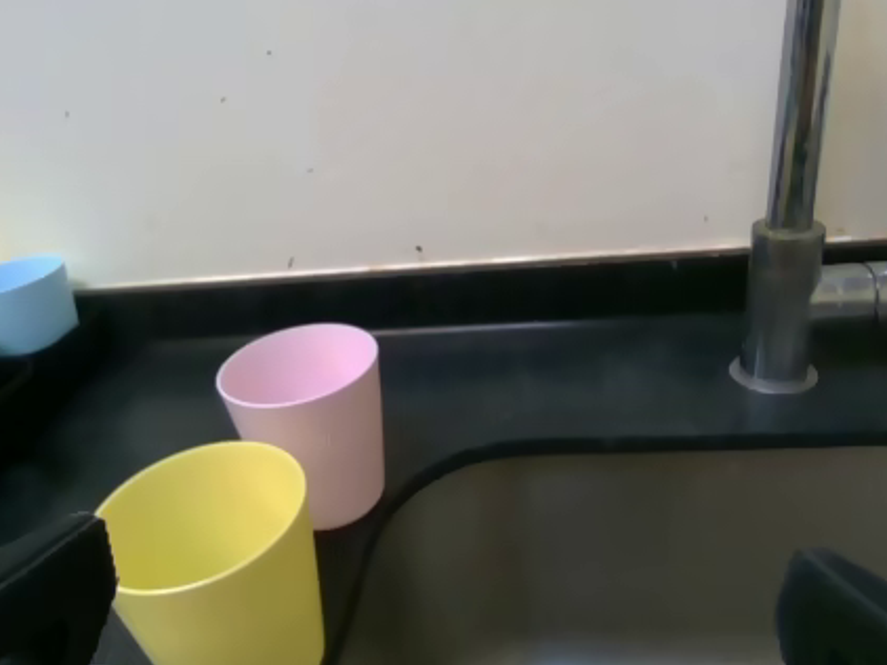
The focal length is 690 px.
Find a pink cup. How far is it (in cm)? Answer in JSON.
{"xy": [272, 375], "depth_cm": 34.5}
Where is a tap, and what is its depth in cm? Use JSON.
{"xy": [799, 291], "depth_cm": 36.8}
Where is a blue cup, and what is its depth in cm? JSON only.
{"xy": [15, 297], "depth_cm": 46.4}
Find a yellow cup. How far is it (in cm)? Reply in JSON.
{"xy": [207, 518], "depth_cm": 26.7}
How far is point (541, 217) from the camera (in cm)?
48.4
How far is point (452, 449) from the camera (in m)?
0.38
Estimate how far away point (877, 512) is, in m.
0.37
